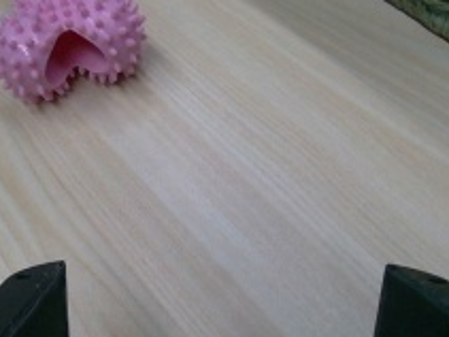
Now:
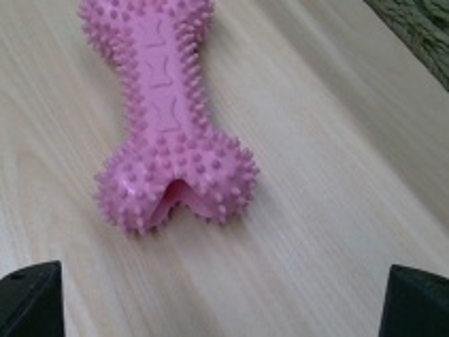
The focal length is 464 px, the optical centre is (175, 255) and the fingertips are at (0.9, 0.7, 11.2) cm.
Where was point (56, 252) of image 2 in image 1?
out of view
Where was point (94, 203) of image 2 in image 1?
out of view
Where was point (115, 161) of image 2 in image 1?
[3, 23]
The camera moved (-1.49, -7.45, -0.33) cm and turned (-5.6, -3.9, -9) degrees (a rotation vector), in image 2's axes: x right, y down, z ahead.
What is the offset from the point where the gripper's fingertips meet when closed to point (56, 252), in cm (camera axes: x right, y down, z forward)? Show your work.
Match in image 1: out of view, so can't triangulate
Depth by eye ≈ 18.4 cm
Right of the camera = (x - centre x) × depth / focal length = (56 - 175) × 18.4 / 464 = -4.7 cm
Down from the camera = (y - centre y) × depth / focal length = (252 - 255) × 18.4 / 464 = -0.1 cm
From the fingertips = (right, down, depth) - fingertips = (-4.7, -0.1, 18.4) - (0.9, 0.7, 11.2) = (-5.6, -0.8, 7.2) cm
Between the fingers? no
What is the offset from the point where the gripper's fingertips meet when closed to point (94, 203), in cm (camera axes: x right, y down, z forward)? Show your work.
Match in image 1: out of view, so can't triangulate
Depth by eye ≈ 19.0 cm
Right of the camera = (x - centre x) × depth / focal length = (94 - 175) × 19.0 / 464 = -3.3 cm
Down from the camera = (y - centre y) × depth / focal length = (203 - 255) × 19.0 / 464 = -2.1 cm
From the fingertips = (right, down, depth) - fingertips = (-3.3, -2.1, 19.0) - (0.9, 0.7, 11.2) = (-4.2, -2.8, 7.8) cm
Between the fingers? no
